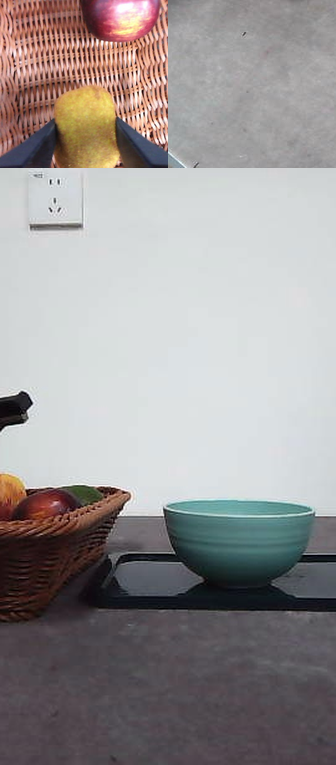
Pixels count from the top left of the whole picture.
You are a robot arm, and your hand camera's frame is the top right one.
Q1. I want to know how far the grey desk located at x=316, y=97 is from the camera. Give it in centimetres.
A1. 36.8 centimetres

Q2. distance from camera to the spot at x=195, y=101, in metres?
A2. 0.432 metres

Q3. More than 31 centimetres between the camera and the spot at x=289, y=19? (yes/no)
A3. Yes

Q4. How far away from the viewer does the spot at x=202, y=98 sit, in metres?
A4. 0.431 metres

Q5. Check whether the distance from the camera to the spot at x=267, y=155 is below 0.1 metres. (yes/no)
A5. No

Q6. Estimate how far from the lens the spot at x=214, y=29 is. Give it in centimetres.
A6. 47.4 centimetres

